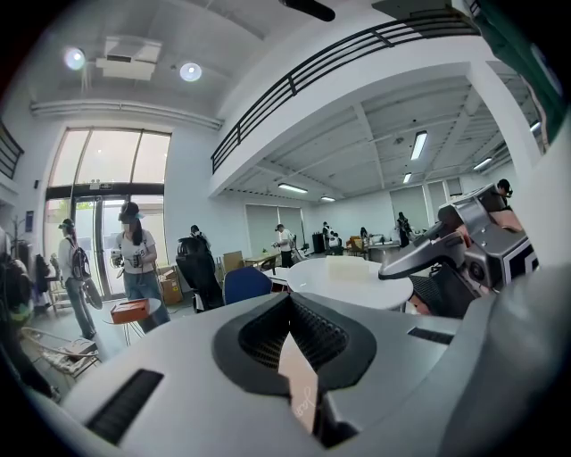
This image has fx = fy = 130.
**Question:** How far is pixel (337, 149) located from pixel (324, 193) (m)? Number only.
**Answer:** 2.68

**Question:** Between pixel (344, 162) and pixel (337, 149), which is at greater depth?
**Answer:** pixel (344, 162)

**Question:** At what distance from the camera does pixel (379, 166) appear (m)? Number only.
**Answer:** 2.79

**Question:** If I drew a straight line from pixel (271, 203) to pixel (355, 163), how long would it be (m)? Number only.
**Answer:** 3.21

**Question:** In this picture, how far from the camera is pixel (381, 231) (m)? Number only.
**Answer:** 4.93

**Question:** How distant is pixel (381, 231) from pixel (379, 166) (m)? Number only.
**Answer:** 3.18

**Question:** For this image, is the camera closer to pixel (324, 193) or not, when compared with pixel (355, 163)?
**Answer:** No.

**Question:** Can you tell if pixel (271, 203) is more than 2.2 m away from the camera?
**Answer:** Yes.

